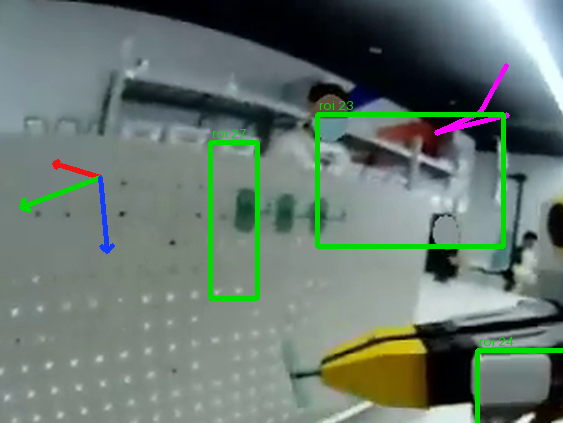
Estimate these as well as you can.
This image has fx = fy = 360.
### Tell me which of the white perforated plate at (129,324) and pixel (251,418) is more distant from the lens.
The more distant is pixel (251,418).

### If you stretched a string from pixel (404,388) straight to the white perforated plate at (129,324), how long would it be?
Around 10 in.

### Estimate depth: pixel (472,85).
I'd say 137 in.

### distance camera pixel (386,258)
It's about 21 in away.

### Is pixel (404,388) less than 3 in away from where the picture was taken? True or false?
False.

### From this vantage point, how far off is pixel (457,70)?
I'd say 128 in.

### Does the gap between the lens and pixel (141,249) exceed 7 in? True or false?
True.

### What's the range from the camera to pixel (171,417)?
Approximately 13 in.

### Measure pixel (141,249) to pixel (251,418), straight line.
Approximately 10 in.

